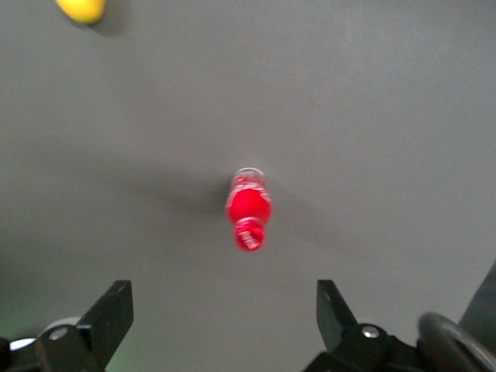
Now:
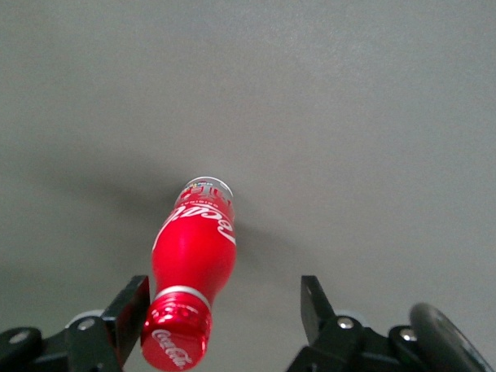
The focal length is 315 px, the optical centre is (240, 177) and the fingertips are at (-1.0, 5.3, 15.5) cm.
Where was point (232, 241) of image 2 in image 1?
[272, 203]
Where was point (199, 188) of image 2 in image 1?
[247, 174]
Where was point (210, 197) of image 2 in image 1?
[255, 179]
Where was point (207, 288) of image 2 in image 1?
[263, 219]
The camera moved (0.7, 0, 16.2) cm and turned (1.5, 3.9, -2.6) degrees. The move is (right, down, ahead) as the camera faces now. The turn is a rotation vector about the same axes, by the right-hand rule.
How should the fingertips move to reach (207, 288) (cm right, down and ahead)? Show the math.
Match in image 1: (263, 219)
Lens distortion: small
Corrected for the turn = (263, 219) rotated by (-1.5, -3.9, 2.6) degrees = (239, 228)
Shift in y = 228 - 288 = -60 px
Pixels from centre = 228 - 177 = 51 px
Depth = (focal length × move down - pixels from centre × move ahead) / shift = (315 × 0 - 51 × 16.2) / (-60) = (0 - 826.2) / (-60) = -826.2 / (-60) = 13.8 cm
Right of the camera = (x - centre x) × depth / focal length = (207 - 240) × 13.8 / 315 = -1.4 cm
Down from the camera = (y - centre y) × depth / focal length = (288 - 177) × 13.8 / 315 = 4.9 cm
From the fingertips = (right, down, depth) - fingertips = (-1.4, 4.9, 13.8) - (-1.0, 5.3, 15.5) = (-0.4, -0.4, -1.7) cm
Between the fingers? yes
